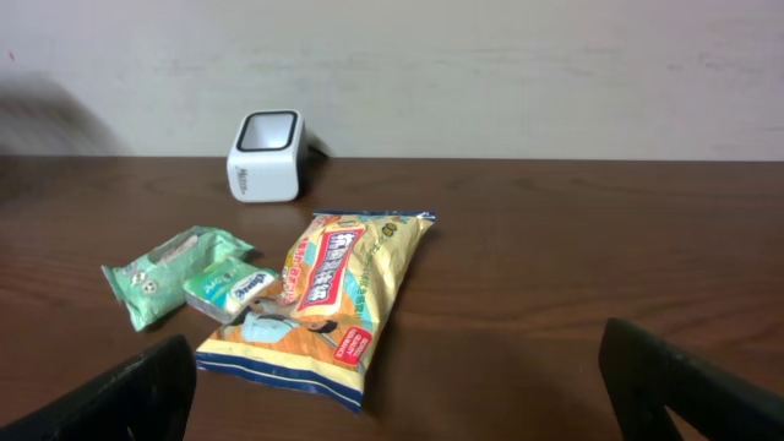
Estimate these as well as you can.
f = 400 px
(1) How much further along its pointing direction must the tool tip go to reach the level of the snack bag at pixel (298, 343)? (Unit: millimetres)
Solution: 126
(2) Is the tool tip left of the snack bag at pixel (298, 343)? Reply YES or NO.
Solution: NO
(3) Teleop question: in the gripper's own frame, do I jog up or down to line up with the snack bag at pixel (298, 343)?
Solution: down
